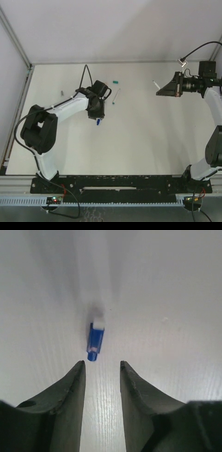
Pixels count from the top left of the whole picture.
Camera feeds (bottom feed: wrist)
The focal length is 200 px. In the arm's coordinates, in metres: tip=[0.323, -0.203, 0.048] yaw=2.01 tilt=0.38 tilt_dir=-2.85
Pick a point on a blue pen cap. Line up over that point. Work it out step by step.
Blue pen cap: at (95, 342)
Going straight down, the gripper lands at: (100, 347)
Error right in the picture ≈ -0.004 m
Error up in the picture ≈ 0.005 m
Picture right, in the arm's axes = (cos(yaw), sin(yaw)) = (cos(2.01), sin(2.01)) = (-0.425, 0.905)
Picture up, in the arm's axes = (-sin(yaw), cos(yaw)) = (-0.905, -0.425)
Move = error right * picture right + error up * picture up = -0.004 * (-0.425, 0.905) + 0.005 * (-0.905, -0.425) = (-0.003, -0.006) m
Target = tip + move = (0.323, -0.203) + (-0.003, -0.006) = (0.320, -0.209) m
Distance to move = sqrt((-0.003)^2 + (-0.006)^2) = 0.007 m
Already lined up (within 0.02 m)? 0.007 < 0.02, so yes
